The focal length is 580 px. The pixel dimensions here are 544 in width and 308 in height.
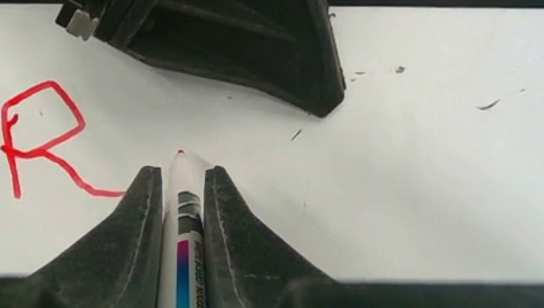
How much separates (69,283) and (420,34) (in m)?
0.150

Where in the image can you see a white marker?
(182, 221)

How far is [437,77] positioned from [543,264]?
7.1cm

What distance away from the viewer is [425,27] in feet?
0.633

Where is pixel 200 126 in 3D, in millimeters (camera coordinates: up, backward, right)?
(10, -212, -27)

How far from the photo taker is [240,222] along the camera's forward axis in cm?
10.5

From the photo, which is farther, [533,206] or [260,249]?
[533,206]

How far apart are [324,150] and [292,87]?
29 millimetres

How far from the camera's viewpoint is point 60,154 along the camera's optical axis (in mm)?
221

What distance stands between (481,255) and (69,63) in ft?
0.527

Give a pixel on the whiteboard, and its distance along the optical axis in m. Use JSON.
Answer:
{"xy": [495, 154], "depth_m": 0.202}

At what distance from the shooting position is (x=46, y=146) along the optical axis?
0.221 metres

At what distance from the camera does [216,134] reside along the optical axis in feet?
0.696

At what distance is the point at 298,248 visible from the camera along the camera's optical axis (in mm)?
219

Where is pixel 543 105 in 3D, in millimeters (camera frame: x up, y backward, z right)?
(16, -197, 85)

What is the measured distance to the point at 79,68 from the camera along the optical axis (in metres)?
0.209

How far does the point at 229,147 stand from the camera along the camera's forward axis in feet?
0.699

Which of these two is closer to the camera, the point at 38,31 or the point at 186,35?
the point at 186,35

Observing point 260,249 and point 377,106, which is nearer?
point 260,249
